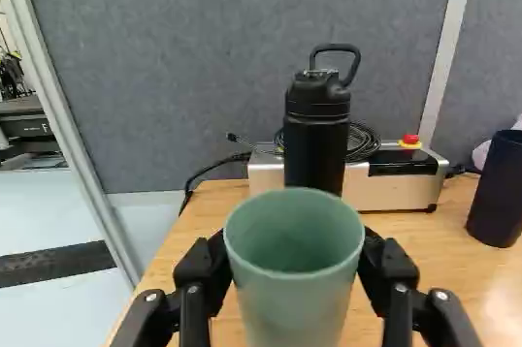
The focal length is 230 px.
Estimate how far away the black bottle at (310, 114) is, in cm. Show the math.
Real size ≈ 6.4 cm
Edge pixels: (286, 111), (348, 120)
Size in pixels = √((348 − 286)² + (120 − 111)²) = 63 px
Distance from the camera = focal length × real size / size in pixels = 230 × 6.4 / 63 = 23.4 cm
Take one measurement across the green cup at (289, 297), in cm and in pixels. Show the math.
Real size ≈ 6.7 cm
Edge pixels: (241, 309), (351, 284)
Size in pixels = √((351 − 241)² + (309 − 284)²) = 113 px
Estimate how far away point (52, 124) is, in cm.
49.9
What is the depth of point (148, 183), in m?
0.604
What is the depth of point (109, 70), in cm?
48.0
